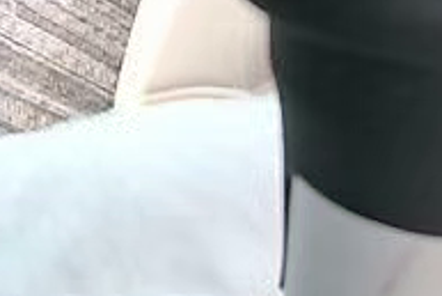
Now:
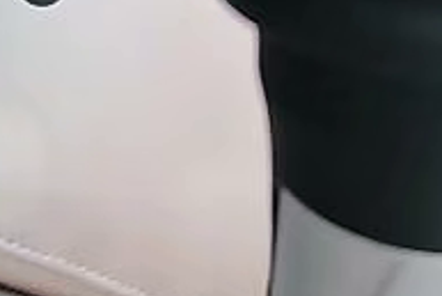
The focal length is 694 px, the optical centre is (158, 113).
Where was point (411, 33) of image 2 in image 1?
on the gripper
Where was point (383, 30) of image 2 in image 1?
on the gripper
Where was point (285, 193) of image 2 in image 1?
on the gripper
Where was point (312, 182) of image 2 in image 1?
on the gripper
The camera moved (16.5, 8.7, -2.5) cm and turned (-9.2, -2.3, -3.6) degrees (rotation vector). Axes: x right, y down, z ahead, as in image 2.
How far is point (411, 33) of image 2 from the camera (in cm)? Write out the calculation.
Match in image 1: it moves with the camera, so can't triangulate
Estimated depth ≈ 6.2 cm
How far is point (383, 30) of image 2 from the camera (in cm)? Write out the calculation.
Match in image 1: it moves with the camera, so can't triangulate
Estimated depth ≈ 6.3 cm
